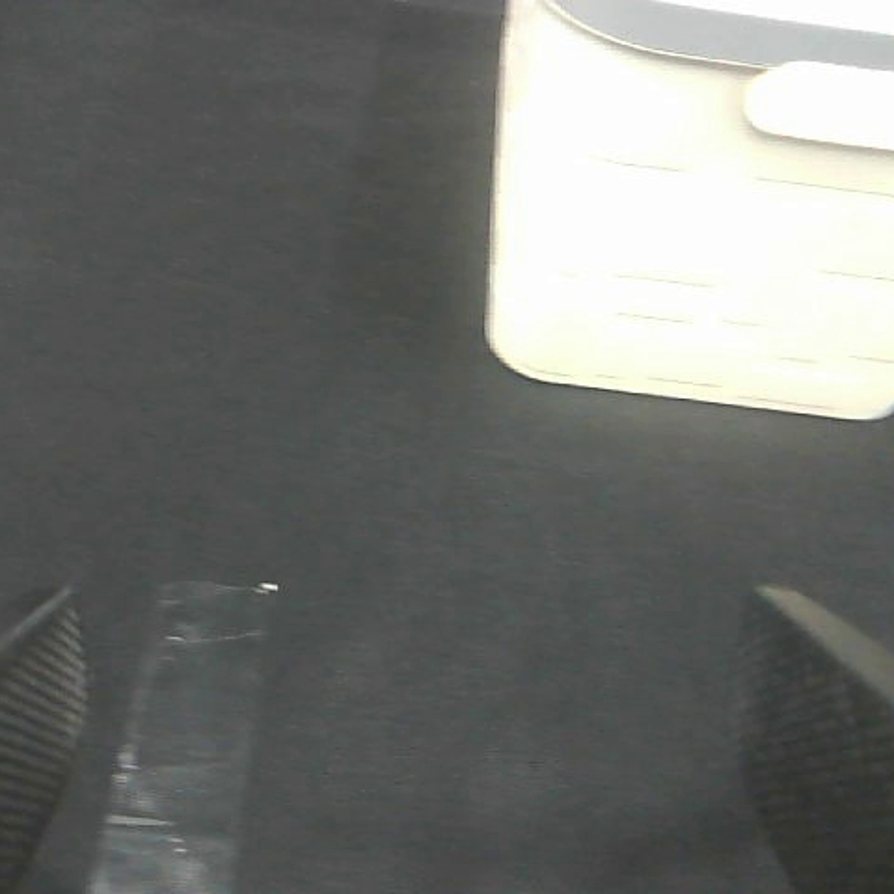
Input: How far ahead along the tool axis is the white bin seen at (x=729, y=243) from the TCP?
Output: 10.8 inches
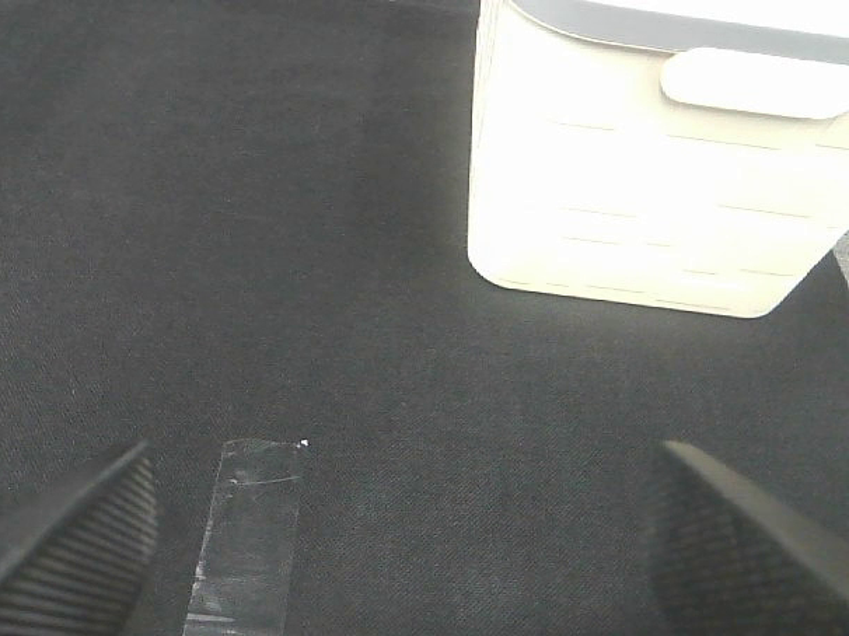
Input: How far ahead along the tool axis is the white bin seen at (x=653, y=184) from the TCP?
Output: 10.7 inches
